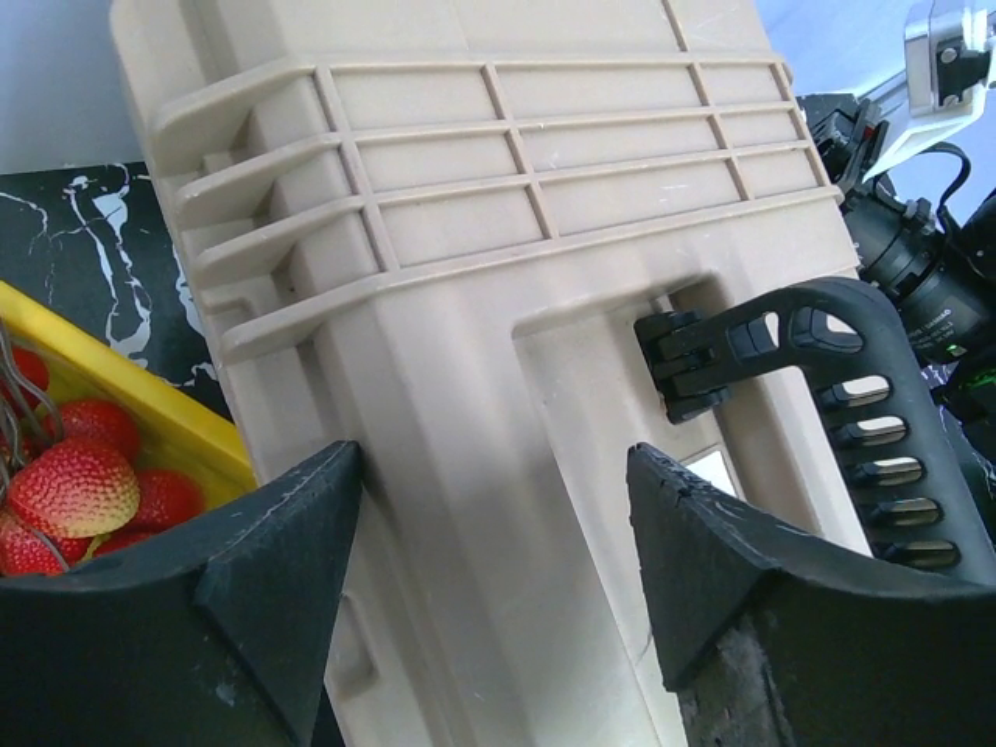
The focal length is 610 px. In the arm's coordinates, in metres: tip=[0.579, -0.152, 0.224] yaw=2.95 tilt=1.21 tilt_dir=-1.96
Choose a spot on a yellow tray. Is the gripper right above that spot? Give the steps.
Yellow tray: at (184, 436)
Where the gripper would land: (492, 457)
Gap right in the image: about -0.070 m
Gap up in the image: about 0.028 m
Image right, in the arm's axes = (cos(yaw), sin(yaw)) = (cos(2.95), sin(2.95)) = (-0.982, 0.190)
Image up, in the arm's axes = (-sin(yaw), cos(yaw)) = (-0.190, -0.982)
Move = gap right * image right + gap up * image up = -0.070 * (-0.982, 0.190) + 0.028 * (-0.190, -0.982) = (0.063, -0.041) m
Goal = tip + move = (0.579, -0.152) + (0.063, -0.041) = (0.642, -0.193) m
Distance to move = sqrt(0.063^2 + (-0.041)^2) = 0.075 m
Lined up (within 0.02 m)? 0.075 >= 0.02, so no
